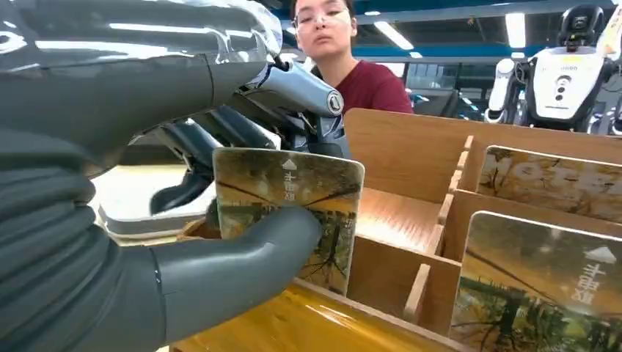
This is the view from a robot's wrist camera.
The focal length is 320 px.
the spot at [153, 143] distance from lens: 65.0cm
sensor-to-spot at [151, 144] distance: 64.6cm
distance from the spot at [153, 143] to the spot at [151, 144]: 0.6cm
